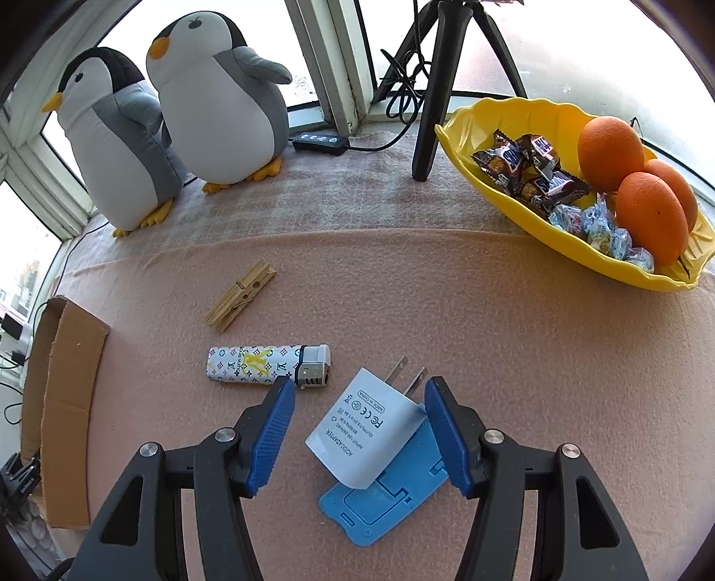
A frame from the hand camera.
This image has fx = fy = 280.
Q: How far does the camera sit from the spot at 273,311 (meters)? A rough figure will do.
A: 0.18 meters
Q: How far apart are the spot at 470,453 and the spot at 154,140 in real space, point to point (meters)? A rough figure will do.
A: 0.40 meters
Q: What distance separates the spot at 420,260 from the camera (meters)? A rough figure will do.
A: 0.17 meters
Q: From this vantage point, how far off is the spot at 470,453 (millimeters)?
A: 68 millimeters
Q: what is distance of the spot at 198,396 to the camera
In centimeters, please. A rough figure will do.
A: 16 centimeters
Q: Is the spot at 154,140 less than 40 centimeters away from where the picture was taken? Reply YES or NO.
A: YES
